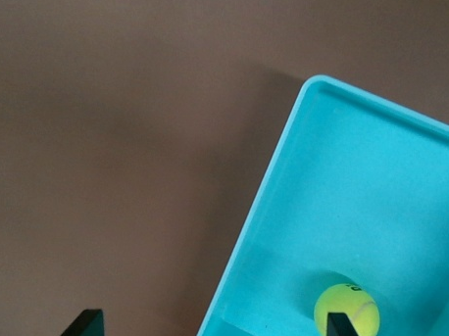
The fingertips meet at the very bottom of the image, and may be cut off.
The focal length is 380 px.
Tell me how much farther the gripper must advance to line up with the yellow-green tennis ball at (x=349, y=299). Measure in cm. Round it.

20 cm.

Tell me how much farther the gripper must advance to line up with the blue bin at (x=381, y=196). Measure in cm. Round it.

21 cm.

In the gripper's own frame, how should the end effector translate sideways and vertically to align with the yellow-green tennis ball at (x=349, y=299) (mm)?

Aligning the claw with the yellow-green tennis ball at (x=349, y=299) in gripper coordinates takes 116 mm right and 77 mm down.

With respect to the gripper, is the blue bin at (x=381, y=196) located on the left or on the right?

Looks like right.

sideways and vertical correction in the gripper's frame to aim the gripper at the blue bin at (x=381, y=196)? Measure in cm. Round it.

Aligning the claw with the blue bin at (x=381, y=196) in the gripper frame takes 15 cm right and 2 cm up.

